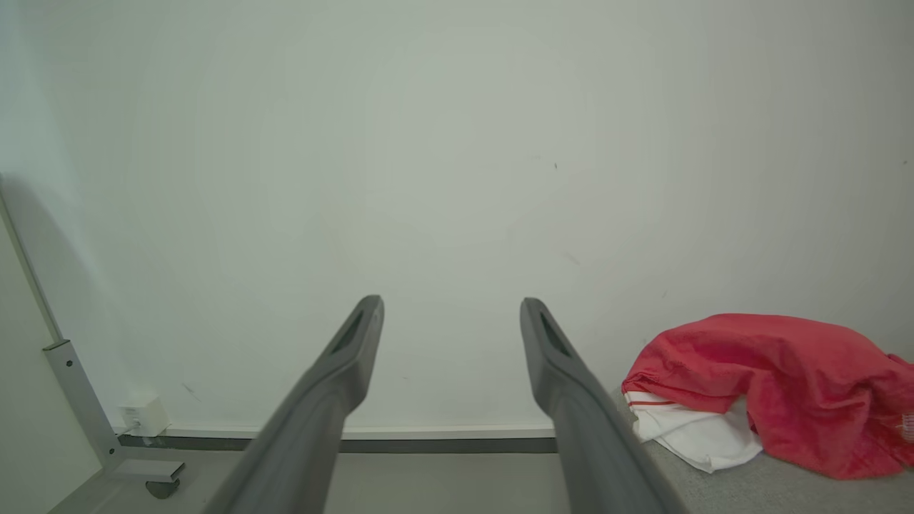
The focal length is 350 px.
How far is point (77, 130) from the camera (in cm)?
65.8
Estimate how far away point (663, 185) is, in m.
0.56
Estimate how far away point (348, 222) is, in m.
0.65
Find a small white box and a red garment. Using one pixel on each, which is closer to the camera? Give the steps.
Small white box: pixel (144, 411), depth ≈ 81.2 cm
Red garment: pixel (826, 390), depth ≈ 24.8 cm
Compare the depths: 24.8 < 81.2
Closer to the camera: red garment
